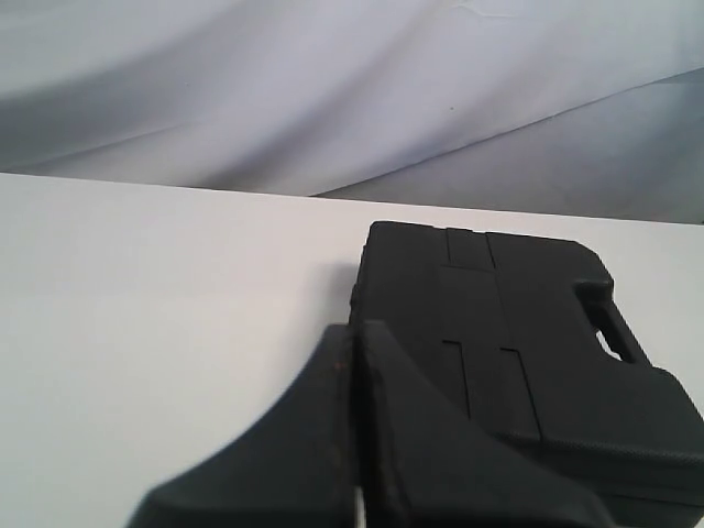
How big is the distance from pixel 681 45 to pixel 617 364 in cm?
71.6

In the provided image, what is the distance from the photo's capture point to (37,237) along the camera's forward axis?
22.05 inches

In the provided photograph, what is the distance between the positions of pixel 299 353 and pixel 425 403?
357mm

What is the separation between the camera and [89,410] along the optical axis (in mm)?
365

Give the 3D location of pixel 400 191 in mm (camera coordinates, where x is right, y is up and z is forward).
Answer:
(91, 85, 965)

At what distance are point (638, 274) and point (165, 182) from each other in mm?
748

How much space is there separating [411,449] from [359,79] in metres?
0.858

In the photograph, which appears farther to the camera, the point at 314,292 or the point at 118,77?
the point at 118,77

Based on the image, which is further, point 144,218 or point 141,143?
point 141,143

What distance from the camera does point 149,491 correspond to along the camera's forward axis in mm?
316

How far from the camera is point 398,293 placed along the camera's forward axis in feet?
1.348

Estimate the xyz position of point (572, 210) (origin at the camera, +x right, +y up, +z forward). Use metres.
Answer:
(0.400, 0.052, 0.978)

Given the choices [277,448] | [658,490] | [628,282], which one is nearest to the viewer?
[277,448]

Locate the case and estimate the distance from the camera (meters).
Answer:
[528,342], 0.369 meters

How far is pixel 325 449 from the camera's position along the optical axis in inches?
2.61

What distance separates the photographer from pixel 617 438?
30.1 centimetres

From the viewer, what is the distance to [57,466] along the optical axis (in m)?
0.325

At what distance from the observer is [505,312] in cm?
39.8
